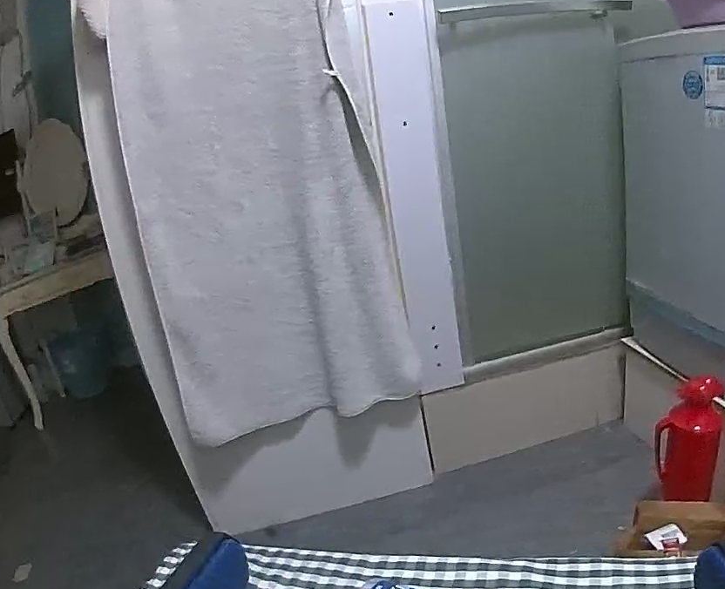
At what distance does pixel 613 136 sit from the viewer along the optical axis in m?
1.22

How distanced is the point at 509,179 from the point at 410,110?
0.29m

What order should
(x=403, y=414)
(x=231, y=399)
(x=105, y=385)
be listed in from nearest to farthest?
(x=231, y=399) < (x=403, y=414) < (x=105, y=385)

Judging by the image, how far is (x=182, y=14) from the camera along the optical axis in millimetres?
949

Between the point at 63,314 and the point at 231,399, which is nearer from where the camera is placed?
the point at 231,399

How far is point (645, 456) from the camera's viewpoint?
4.097ft

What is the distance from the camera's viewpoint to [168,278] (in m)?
1.05

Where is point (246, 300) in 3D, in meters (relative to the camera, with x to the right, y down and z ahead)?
(-0.246, 0.007, 1.123)

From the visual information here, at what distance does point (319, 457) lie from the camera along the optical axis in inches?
50.72

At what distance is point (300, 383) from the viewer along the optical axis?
120.1cm

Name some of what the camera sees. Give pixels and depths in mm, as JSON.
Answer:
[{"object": "red thermos", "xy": [688, 440], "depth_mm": 894}, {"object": "towel", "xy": [248, 165], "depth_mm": 1058}]

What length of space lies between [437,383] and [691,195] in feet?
2.46

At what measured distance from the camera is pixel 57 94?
231.2 centimetres

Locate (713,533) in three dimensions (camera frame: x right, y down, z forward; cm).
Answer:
(57.4, 38.7, 68.9)

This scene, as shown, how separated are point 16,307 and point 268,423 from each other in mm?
1727

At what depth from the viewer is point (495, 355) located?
1.34 meters

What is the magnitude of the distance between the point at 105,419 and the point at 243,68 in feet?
6.02
